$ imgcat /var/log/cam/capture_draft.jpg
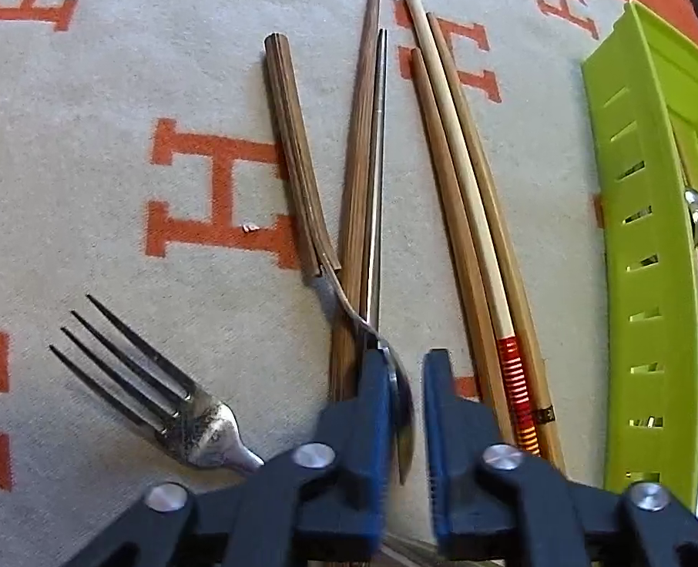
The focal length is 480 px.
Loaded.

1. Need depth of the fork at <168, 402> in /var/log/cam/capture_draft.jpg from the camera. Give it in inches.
5 inches
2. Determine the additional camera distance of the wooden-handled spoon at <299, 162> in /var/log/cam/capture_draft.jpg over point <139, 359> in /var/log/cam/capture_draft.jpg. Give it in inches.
1 inch
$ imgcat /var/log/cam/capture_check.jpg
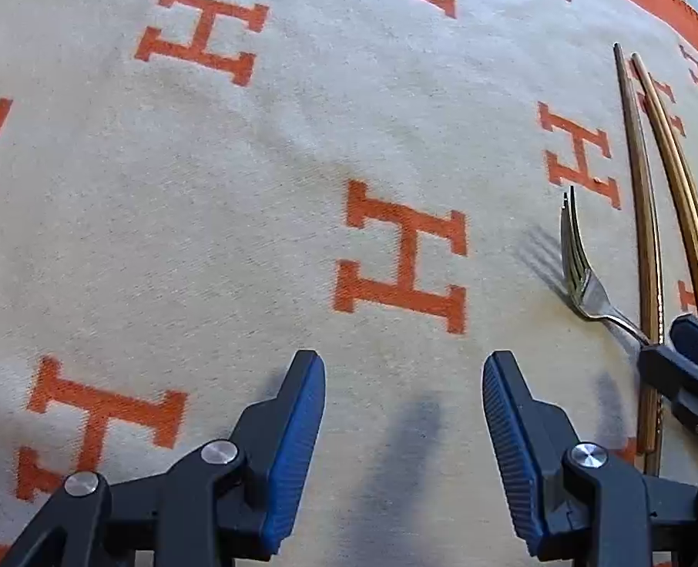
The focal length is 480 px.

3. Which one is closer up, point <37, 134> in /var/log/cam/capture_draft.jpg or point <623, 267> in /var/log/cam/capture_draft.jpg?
Point <37, 134> in /var/log/cam/capture_draft.jpg
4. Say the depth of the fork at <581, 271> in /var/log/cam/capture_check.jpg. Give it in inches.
7 inches
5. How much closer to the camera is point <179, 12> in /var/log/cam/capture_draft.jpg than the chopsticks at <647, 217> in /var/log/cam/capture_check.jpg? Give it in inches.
2 inches
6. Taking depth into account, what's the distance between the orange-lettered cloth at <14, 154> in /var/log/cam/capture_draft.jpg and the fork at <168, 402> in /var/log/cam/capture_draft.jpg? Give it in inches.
4 inches
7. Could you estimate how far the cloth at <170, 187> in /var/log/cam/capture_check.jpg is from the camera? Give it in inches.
6 inches
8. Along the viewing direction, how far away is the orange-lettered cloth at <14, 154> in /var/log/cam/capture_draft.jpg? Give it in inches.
5 inches
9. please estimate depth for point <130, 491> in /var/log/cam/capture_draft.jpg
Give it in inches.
4 inches
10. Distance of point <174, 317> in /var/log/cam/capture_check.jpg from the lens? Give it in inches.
5 inches
